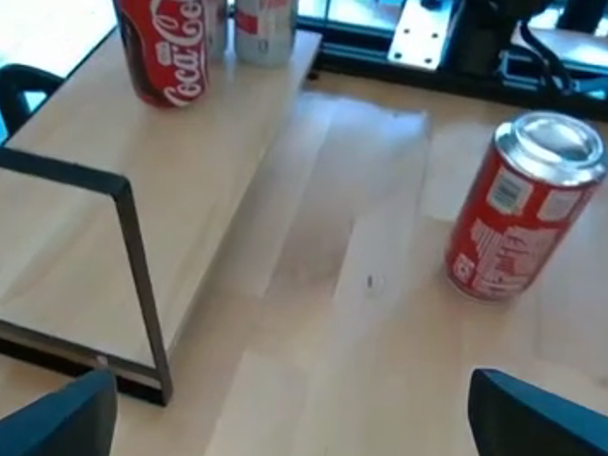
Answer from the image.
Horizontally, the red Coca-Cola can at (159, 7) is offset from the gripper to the left.
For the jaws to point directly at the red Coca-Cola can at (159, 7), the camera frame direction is up.
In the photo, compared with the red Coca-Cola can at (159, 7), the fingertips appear lower.
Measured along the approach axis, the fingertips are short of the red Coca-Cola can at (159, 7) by 0.345 meters.
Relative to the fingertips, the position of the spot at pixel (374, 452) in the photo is lower.
